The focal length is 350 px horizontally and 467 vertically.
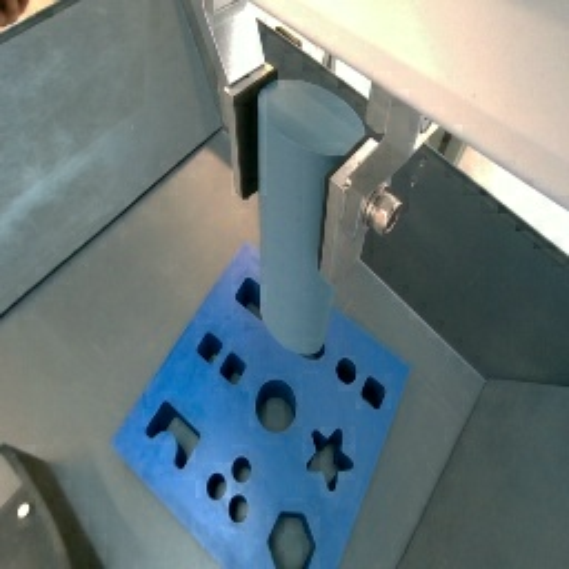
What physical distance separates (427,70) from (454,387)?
428mm

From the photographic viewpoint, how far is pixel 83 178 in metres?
0.49

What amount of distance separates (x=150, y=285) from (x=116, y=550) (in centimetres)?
23.7

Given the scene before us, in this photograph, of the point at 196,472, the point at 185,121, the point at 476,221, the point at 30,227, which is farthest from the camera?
the point at 185,121

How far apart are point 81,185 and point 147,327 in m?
0.19

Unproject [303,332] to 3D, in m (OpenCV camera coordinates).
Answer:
(0.012, 0.018, 0.171)

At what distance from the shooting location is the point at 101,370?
42.6cm

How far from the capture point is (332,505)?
1.082 feet

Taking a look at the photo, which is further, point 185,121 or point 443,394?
point 185,121

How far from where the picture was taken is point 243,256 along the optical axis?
435 millimetres

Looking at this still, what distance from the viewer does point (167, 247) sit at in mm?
497

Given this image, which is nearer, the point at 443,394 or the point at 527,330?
the point at 527,330

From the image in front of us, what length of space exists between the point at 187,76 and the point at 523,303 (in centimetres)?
52.3

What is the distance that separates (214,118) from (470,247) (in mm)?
418

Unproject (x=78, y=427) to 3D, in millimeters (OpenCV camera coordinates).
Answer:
(-231, 125, 398)

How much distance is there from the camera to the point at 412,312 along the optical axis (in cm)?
46.7

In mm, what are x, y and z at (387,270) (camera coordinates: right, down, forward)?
(150, -15, 474)

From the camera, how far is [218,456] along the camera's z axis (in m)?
0.34

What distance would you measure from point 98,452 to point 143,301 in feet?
0.48

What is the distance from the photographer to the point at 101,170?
1.630 feet

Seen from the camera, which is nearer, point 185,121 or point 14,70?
point 14,70

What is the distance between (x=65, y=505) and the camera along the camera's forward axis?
356 mm

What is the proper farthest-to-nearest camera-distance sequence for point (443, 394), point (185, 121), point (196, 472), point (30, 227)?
1. point (185, 121)
2. point (30, 227)
3. point (443, 394)
4. point (196, 472)
